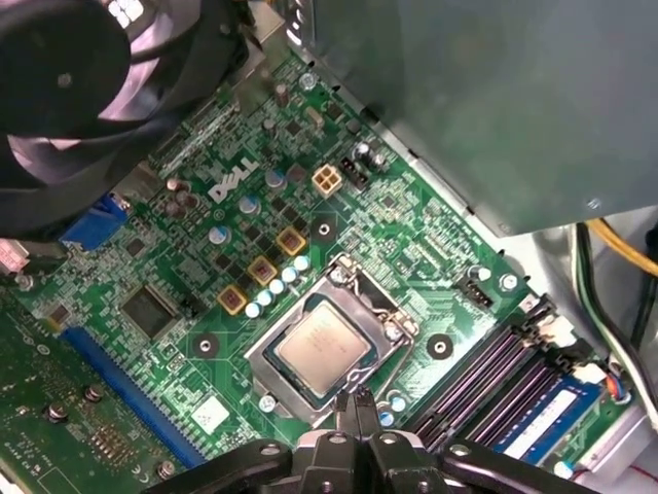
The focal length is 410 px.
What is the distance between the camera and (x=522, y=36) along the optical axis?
0.097 meters

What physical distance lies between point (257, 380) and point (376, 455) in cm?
9.0

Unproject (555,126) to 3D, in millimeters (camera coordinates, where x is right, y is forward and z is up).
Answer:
(62, 111, 35)

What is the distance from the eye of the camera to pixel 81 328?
7.15 inches

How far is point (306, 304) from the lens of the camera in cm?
18.2

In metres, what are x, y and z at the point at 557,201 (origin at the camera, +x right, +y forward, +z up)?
(0.078, 0.138, 0.017)

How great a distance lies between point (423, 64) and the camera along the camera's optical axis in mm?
138

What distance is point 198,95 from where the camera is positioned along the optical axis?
137 mm

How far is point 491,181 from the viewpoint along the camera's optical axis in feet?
0.533

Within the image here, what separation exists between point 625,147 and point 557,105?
0.064 feet

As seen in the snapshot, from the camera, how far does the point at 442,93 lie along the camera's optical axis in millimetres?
142

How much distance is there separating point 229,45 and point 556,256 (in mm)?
173

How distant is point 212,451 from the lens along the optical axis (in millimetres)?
181

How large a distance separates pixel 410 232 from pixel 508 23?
0.103m

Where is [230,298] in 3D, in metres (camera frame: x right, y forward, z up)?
(-0.043, 0.179, -0.021)

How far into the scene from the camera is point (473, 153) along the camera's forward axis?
158 mm

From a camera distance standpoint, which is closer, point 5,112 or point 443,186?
point 5,112

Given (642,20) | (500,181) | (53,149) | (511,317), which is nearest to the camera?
(642,20)

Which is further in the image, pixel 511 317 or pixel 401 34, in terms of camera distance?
pixel 511 317

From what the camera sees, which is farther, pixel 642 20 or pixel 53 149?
pixel 53 149

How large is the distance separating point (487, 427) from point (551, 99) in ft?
0.451

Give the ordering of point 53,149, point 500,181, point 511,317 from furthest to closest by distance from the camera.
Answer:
point 511,317, point 500,181, point 53,149

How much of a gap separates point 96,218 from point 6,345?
5.6cm
